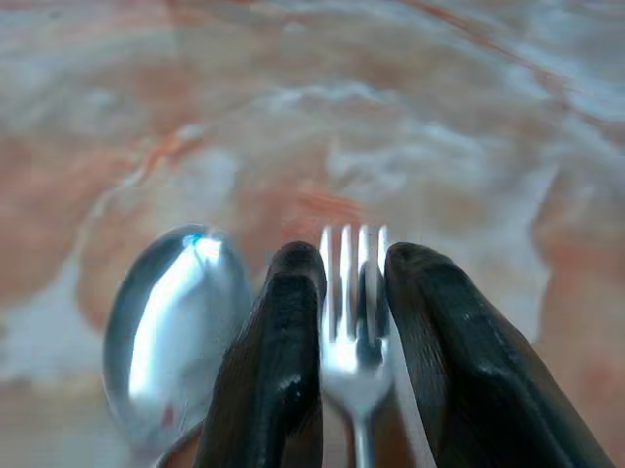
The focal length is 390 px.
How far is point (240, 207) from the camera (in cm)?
15.7
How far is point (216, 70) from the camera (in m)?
0.238
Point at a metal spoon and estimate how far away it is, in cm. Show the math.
Position in the image: (183, 302)
Endpoints: (127, 435), (213, 234)
Size in the image = √((213 - 127)² + (435 - 234)²) = 219 px
Physical size ≈ 6.7 cm
Depth = focal length · physical size / size in the image = 390 · 6.7 / 219 = 11.9 cm
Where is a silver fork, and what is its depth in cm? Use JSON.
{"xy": [356, 368], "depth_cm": 11.0}
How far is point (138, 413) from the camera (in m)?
0.102
